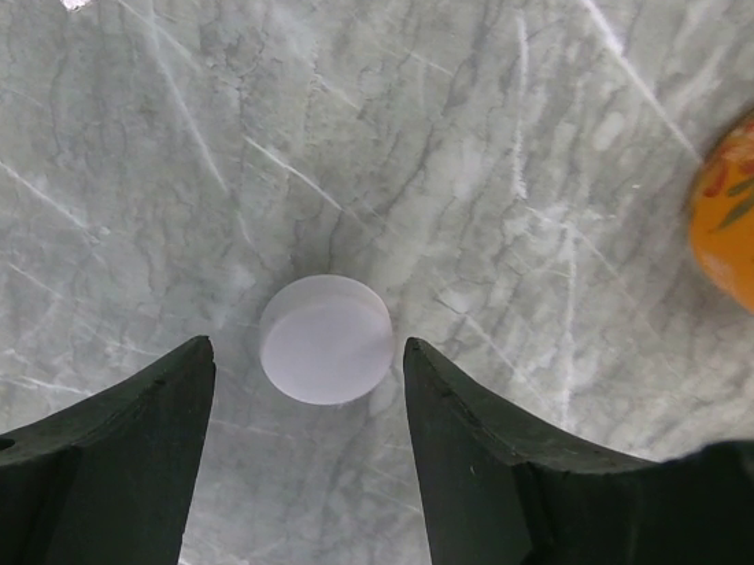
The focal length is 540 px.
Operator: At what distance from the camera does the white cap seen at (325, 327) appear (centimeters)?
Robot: 14.3 centimeters
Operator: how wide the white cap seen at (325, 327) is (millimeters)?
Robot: 36 millimeters
